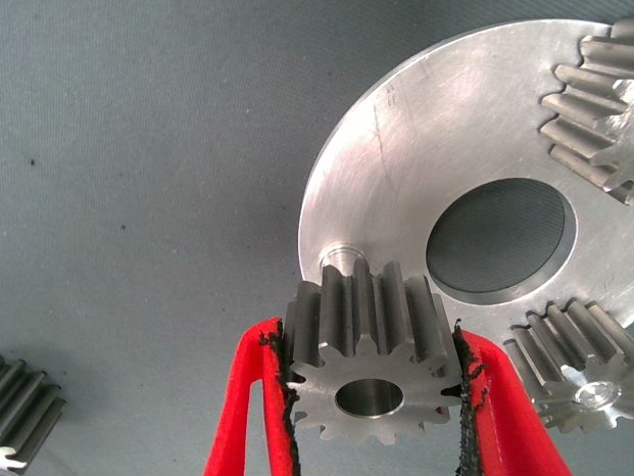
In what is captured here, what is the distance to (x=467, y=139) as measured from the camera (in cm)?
11.8

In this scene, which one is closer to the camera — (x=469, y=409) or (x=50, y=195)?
(x=469, y=409)

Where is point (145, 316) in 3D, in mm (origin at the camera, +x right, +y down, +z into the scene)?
(-69, 31, 161)

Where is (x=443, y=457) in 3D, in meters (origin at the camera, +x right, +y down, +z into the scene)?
(0.069, 0.119, 0.213)

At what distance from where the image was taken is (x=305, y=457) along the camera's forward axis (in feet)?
0.696

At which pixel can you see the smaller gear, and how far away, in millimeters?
(370,363), 80 millimeters

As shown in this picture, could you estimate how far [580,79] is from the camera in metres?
0.099

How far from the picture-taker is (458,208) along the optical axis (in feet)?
0.448

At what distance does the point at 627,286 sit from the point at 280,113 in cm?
13.9

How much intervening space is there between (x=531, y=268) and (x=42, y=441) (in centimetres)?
22.3

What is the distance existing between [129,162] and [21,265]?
0.062 metres

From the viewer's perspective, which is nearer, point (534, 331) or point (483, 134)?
point (483, 134)

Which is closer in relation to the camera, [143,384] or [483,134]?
[483,134]

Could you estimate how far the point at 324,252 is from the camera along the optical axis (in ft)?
0.455

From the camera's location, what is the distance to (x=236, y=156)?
0.129 metres

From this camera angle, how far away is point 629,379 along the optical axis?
12.8 centimetres

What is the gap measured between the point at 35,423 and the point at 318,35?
0.635 feet

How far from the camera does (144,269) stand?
0.150 metres
